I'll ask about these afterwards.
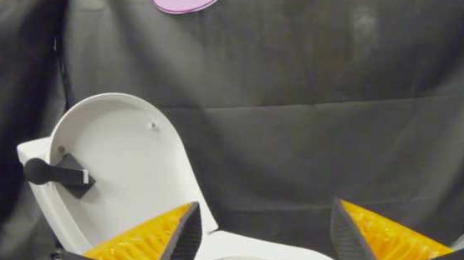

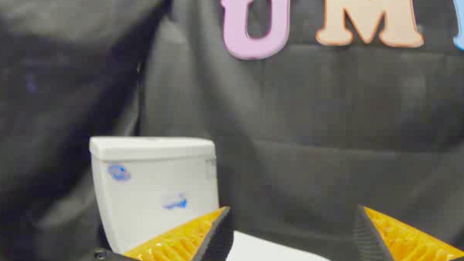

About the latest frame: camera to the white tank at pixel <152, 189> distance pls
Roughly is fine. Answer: 58 centimetres.
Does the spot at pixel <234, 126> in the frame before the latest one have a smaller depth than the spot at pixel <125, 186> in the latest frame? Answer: No.
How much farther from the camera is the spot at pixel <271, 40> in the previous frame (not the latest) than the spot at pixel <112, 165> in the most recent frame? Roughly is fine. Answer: 16 centimetres.
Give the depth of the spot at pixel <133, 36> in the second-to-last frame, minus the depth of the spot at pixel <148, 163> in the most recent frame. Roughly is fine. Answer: 18 centimetres.
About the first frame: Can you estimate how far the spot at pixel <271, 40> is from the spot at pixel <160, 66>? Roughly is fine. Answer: 33 centimetres.
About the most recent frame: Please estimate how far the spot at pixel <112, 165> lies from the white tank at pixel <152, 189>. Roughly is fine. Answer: 12 centimetres.
